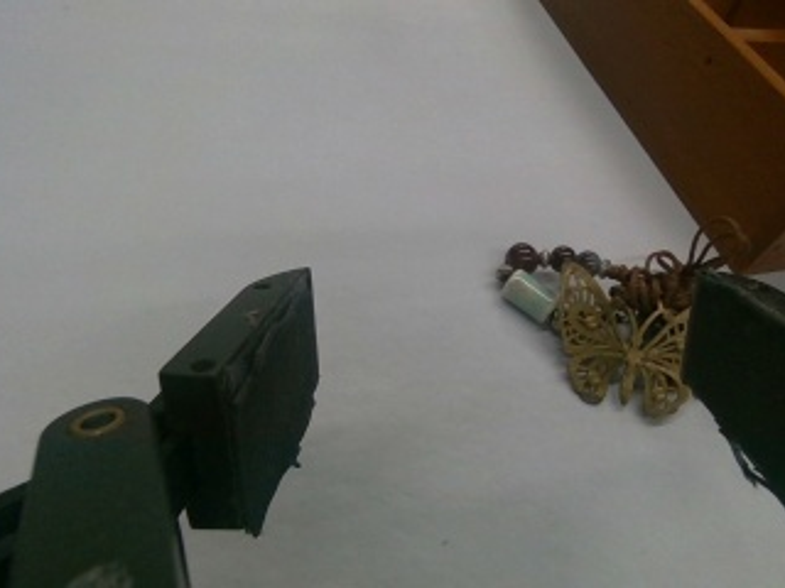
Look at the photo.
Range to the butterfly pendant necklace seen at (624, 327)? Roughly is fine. Approximately 15 cm
